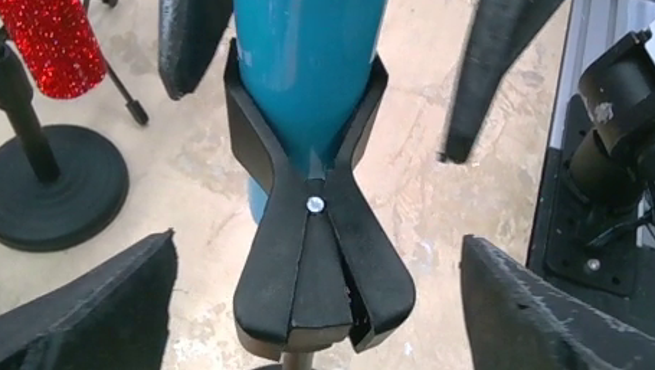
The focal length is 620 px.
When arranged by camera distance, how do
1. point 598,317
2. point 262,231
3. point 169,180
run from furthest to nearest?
point 169,180 > point 262,231 > point 598,317

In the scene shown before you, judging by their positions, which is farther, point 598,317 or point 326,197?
point 326,197

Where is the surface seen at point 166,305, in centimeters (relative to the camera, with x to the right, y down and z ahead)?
(-3.7, 2.7, 14.5)

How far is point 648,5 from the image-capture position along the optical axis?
68.3cm

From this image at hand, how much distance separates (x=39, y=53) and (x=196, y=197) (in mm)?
199

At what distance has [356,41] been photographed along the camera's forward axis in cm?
12.6

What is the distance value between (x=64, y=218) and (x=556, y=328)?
435mm

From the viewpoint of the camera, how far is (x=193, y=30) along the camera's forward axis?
0.138 m

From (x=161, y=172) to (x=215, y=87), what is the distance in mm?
101

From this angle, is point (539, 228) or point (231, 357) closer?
point (231, 357)

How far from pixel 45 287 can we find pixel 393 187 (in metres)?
0.274

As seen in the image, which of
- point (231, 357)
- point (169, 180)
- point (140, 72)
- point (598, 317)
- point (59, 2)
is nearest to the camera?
point (598, 317)

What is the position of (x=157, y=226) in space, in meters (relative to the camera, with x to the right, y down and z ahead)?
(-0.129, 0.031, 0.480)

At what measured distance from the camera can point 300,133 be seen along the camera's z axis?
14.7cm

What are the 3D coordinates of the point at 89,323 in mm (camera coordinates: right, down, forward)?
(-37, 22, 100)

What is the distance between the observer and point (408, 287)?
0.451 ft

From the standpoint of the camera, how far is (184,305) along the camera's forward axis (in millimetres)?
448

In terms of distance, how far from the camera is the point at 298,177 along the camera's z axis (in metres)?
0.145

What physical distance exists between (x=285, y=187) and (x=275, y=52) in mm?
32

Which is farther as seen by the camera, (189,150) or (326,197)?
(189,150)

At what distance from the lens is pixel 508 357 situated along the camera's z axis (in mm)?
108

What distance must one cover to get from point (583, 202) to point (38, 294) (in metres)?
0.423

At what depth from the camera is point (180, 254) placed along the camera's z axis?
46.9cm
